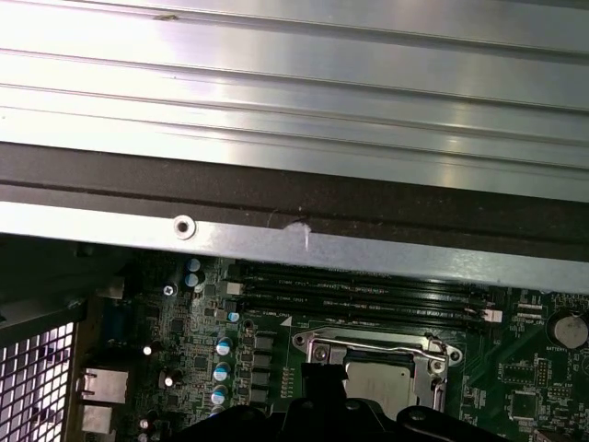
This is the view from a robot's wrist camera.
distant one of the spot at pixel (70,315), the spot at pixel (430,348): The spot at pixel (430,348)
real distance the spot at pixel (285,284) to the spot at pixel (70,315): 4.5 inches
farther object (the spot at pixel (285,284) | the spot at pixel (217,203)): The spot at pixel (285,284)
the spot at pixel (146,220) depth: 2.9 inches
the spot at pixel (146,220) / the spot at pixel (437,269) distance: 2.3 inches
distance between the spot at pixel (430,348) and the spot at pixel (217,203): 7.5 inches
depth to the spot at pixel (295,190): 2.9 inches
